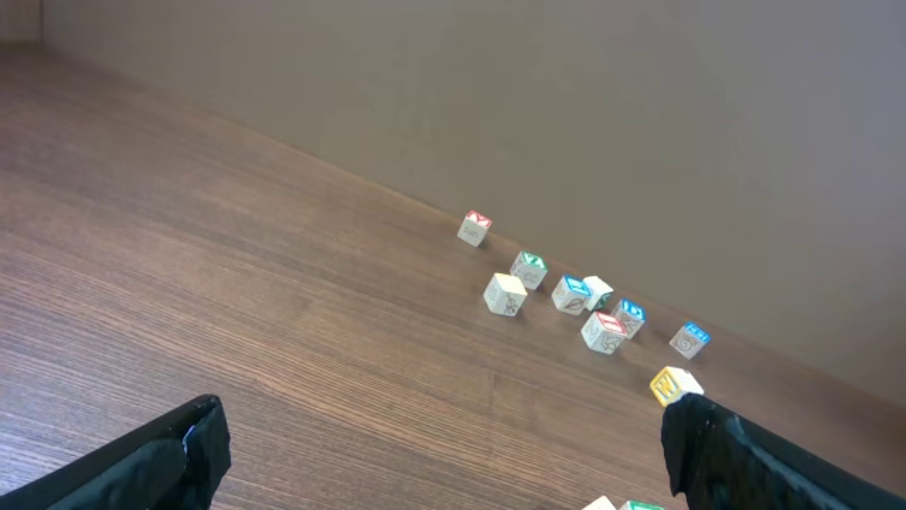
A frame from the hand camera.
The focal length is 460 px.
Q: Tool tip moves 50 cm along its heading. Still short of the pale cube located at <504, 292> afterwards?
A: No
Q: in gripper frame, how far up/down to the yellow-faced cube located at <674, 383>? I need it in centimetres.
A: You'd move 23.6 cm down.
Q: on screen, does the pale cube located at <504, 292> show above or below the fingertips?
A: In the frame, the pale cube located at <504, 292> is above the fingertips.
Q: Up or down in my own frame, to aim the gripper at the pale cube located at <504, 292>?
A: You'd move down.
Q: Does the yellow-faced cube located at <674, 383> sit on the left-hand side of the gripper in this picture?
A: No
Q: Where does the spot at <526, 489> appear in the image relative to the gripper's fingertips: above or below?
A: The spot at <526, 489> appears below the gripper's fingertips in the image.
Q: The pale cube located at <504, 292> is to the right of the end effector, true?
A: Yes
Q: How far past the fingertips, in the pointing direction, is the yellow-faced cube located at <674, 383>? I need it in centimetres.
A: Looks like 27.6 cm.
